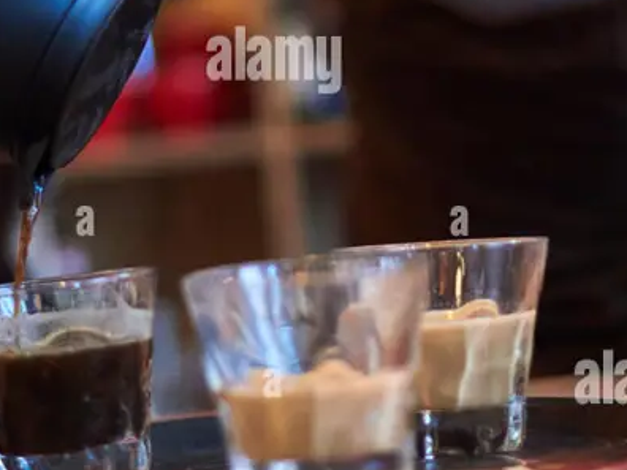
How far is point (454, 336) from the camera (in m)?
0.870
